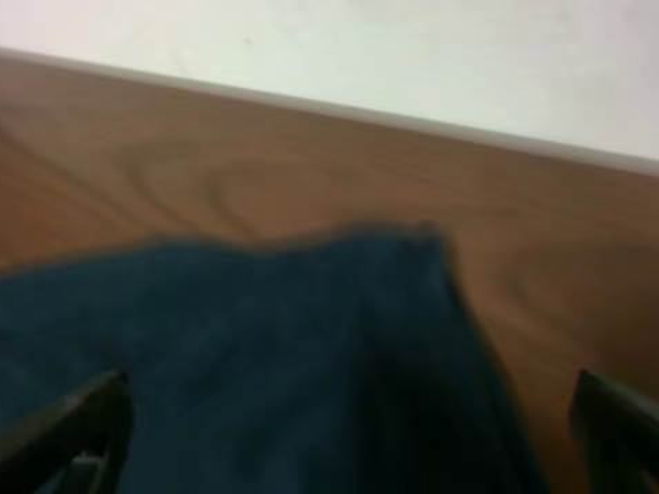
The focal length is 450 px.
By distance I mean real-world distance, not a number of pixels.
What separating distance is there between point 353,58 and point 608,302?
0.688ft

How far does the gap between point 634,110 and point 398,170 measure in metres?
0.132

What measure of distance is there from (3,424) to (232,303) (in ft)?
0.397

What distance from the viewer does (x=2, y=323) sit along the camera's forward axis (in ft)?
0.865

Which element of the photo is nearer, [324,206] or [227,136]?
[324,206]

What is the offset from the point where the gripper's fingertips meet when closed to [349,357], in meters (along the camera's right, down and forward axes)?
(0.006, 0.018, 0.115)

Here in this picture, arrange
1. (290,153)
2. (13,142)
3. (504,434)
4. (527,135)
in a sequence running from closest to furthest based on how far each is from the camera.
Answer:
(504,434) < (527,135) < (290,153) < (13,142)

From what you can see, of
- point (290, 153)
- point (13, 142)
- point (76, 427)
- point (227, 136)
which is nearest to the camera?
point (76, 427)

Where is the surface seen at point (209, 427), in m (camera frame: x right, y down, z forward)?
(-0.053, 0.081, 0.201)

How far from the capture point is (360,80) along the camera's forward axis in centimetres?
30.1

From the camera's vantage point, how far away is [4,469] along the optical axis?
6.5cm

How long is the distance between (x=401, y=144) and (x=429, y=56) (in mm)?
59

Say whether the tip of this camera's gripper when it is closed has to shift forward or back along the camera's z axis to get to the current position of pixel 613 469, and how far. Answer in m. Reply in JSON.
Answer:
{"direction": "back", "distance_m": 0.017}

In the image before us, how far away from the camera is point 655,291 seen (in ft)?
0.660

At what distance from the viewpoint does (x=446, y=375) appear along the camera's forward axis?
0.196 metres

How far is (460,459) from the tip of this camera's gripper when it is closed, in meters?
0.105

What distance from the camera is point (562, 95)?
238mm

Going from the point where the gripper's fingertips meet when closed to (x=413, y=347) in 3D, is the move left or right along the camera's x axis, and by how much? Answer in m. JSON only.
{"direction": "right", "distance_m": 0.036}

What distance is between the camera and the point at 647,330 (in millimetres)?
191

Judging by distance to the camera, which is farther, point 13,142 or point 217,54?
point 13,142

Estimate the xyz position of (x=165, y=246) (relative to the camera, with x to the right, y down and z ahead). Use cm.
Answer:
(-10.1, 0.0, 28.1)

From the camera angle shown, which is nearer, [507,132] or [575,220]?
[575,220]

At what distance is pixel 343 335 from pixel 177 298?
99 mm

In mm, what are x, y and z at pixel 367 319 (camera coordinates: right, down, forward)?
(19, 36, 221)

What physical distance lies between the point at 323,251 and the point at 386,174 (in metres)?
0.070

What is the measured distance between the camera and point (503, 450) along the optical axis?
6.79 inches

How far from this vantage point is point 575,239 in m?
0.227
